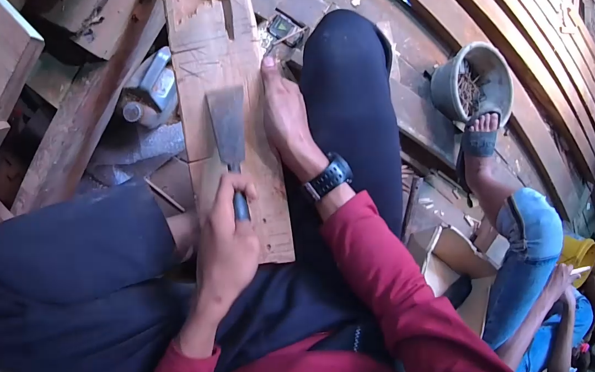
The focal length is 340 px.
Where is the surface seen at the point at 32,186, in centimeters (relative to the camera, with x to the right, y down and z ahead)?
(-48.1, 1.4, 48.6)

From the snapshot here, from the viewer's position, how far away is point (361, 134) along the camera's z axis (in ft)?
1.372

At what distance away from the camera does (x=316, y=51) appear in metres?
0.430

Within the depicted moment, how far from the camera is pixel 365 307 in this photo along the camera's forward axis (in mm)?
448

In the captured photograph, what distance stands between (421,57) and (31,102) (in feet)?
4.310

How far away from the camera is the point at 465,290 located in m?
0.709

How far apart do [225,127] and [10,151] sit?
36.93 inches

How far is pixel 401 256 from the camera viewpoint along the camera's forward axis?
15.61 inches

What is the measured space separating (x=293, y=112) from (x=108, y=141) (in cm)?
76.0

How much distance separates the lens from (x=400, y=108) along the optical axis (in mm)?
985

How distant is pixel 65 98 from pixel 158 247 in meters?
0.316

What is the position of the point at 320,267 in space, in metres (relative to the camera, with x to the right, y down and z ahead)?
(0.035, 0.110, 0.455)

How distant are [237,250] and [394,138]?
0.272 m

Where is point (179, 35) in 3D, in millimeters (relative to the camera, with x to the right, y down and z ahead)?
(-147, -195, 391)

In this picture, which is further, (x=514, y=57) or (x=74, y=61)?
(x=514, y=57)

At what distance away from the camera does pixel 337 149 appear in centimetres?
42.0

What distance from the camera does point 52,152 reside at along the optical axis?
483 millimetres

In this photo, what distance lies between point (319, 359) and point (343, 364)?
0.031 m

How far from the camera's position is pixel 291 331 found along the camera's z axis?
423mm
